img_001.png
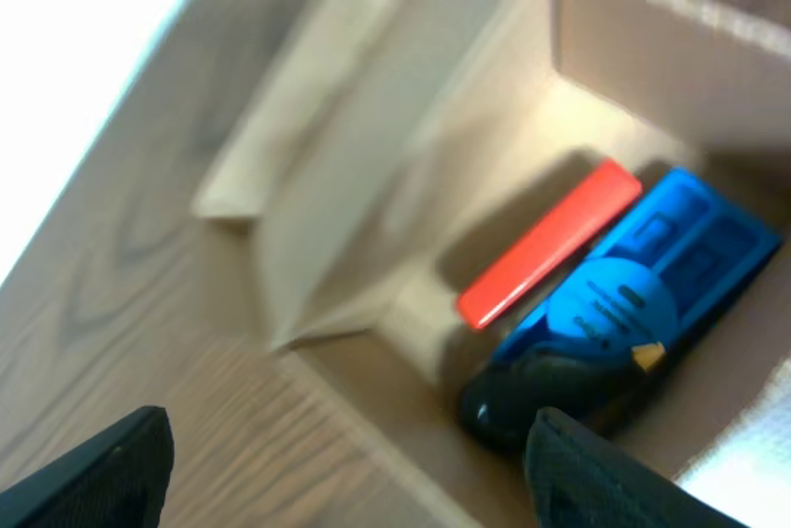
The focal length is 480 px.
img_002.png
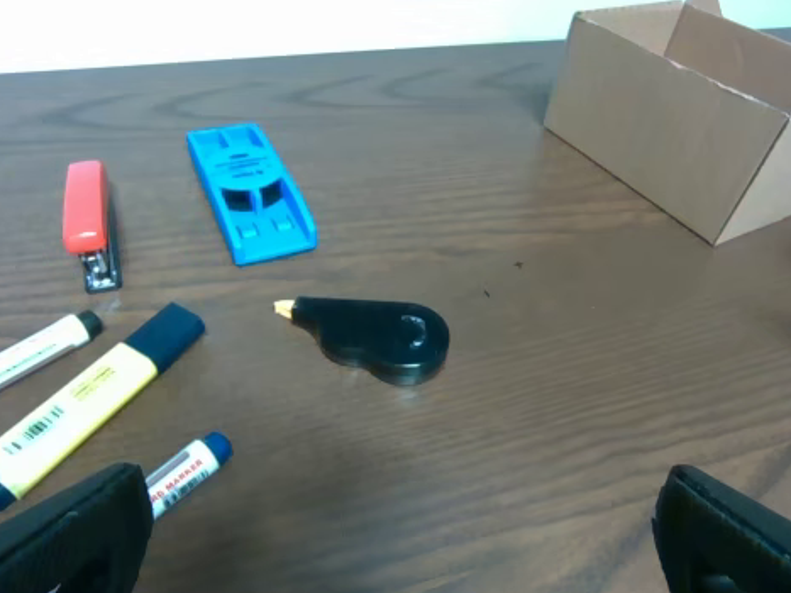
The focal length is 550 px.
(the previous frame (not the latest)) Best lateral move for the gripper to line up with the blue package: right.
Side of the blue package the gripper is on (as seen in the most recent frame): right
